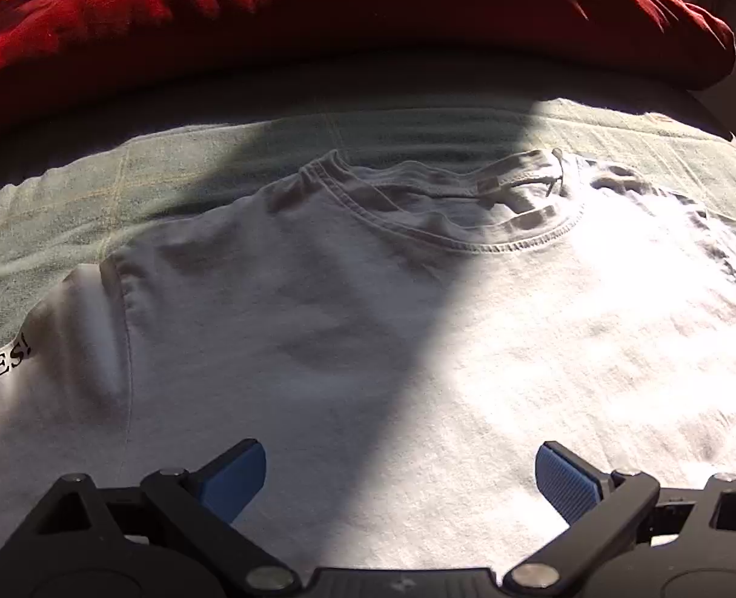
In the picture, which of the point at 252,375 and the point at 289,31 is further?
the point at 289,31

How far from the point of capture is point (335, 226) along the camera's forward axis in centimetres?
24.7

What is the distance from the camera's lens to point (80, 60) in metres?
0.31

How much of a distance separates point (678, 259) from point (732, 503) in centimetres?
25.6

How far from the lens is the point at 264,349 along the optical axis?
0.661 ft

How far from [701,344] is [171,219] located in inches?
13.07

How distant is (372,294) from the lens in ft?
0.73

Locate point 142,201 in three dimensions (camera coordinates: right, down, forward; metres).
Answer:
(-0.149, -0.066, 0.267)

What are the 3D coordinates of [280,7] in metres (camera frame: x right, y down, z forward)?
(-0.083, -0.264, 0.341)

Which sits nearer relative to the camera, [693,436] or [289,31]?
[693,436]

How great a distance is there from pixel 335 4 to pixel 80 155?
0.26 meters

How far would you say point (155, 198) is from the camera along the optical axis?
0.884 ft

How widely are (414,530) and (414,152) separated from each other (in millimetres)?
243

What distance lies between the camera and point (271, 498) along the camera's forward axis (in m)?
0.16

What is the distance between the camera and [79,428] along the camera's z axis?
17.1 cm

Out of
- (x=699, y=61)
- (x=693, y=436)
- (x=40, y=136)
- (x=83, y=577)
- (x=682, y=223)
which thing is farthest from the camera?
(x=699, y=61)

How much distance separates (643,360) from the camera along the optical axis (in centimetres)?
20.6

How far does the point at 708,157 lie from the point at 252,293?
1.627 feet

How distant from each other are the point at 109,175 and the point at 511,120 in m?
0.32

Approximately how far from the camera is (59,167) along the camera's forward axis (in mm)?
296

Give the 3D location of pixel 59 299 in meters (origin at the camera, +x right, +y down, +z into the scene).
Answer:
(-0.167, -0.004, 0.203)

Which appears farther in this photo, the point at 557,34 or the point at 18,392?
the point at 557,34

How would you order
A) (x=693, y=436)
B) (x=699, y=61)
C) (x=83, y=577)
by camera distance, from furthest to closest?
1. (x=699, y=61)
2. (x=693, y=436)
3. (x=83, y=577)
